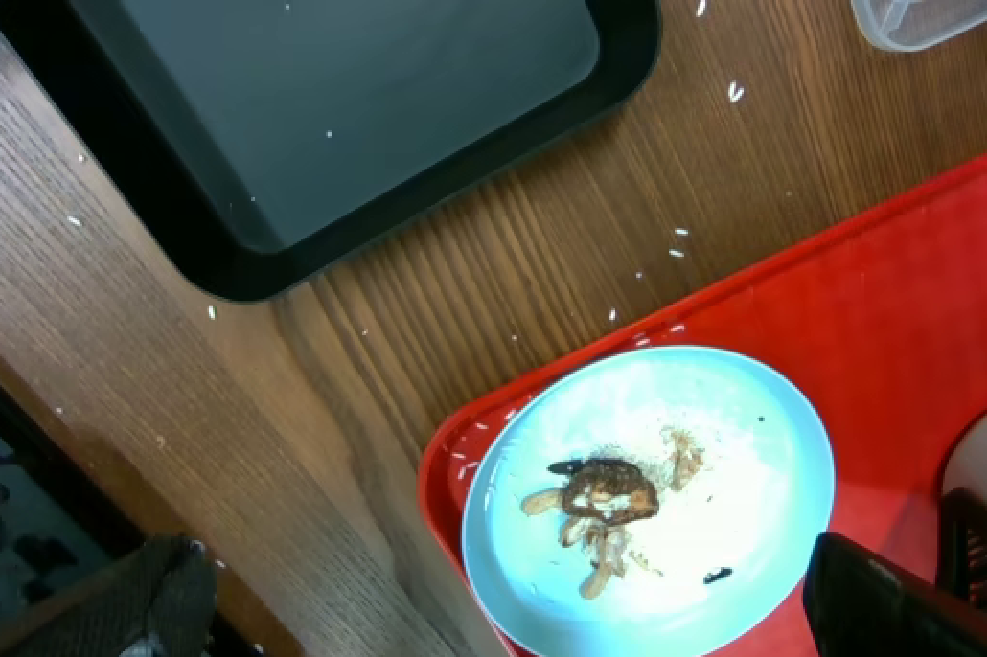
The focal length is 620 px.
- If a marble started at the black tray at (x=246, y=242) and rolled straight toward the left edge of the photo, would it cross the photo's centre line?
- no
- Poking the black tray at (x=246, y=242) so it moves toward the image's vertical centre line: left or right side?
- left
